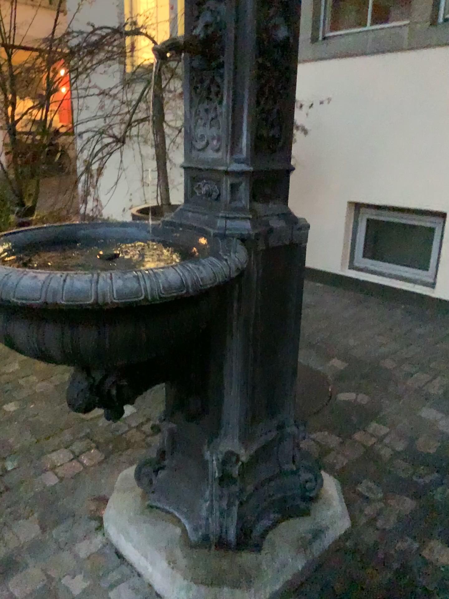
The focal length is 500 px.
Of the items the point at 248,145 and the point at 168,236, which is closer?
the point at 248,145

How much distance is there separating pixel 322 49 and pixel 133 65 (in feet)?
5.88

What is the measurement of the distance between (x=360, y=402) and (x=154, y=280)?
175 centimetres

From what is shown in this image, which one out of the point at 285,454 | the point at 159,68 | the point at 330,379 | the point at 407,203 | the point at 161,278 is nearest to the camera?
the point at 161,278

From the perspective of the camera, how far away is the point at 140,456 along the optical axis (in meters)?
1.90

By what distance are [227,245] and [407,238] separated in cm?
287

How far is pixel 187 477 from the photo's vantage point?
1.57 meters

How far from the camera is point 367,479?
73.5 inches

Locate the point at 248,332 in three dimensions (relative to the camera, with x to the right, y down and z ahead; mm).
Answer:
(68, 109, 1384)

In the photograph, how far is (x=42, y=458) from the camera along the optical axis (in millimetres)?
2021

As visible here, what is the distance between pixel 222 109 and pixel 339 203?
2874 millimetres

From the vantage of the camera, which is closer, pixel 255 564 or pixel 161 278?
pixel 161 278

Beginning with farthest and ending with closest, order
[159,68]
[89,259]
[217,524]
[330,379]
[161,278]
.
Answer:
[330,379] → [159,68] → [217,524] → [89,259] → [161,278]

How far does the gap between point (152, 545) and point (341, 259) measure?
3.02 metres

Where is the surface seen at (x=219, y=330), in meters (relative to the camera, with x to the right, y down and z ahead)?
(-0.01, 0.10, 1.31)

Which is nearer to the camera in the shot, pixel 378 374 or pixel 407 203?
pixel 378 374

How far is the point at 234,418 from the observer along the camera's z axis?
142 cm

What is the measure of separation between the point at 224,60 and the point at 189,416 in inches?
39.2

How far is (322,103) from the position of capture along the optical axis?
12.6ft

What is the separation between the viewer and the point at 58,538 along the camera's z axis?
1.64m

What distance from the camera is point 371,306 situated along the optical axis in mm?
3623

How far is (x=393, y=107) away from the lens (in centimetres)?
344

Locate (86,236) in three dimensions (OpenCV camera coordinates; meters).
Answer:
(-0.37, -0.15, 1.36)
